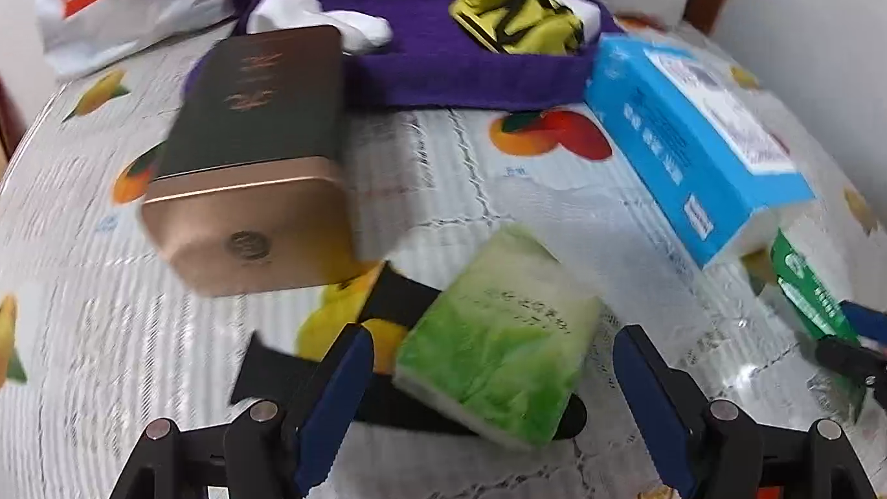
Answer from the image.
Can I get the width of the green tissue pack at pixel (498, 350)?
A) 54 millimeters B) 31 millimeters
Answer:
A)
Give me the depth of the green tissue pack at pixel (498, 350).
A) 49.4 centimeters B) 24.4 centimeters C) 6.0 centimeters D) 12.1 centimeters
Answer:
D)
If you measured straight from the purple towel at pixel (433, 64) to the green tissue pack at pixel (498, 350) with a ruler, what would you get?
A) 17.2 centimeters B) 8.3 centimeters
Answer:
A)
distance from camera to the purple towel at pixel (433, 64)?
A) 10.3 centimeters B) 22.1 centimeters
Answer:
B)
